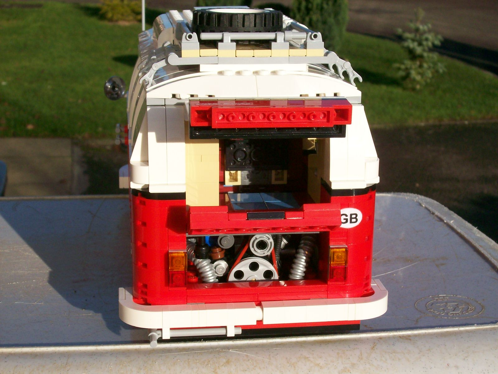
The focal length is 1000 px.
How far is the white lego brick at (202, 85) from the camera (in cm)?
44.7
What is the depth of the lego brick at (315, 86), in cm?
45.2
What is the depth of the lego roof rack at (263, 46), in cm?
48.2
